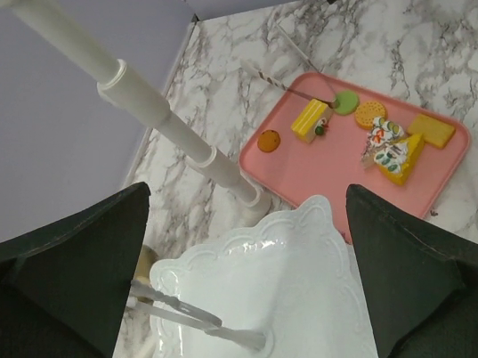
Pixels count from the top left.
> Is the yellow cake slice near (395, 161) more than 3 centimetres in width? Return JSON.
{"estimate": true}
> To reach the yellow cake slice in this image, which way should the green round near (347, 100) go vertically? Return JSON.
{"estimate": "down"}
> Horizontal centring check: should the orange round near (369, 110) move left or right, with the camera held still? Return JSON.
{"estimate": "left"}
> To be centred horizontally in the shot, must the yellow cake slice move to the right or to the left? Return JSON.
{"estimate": "left"}
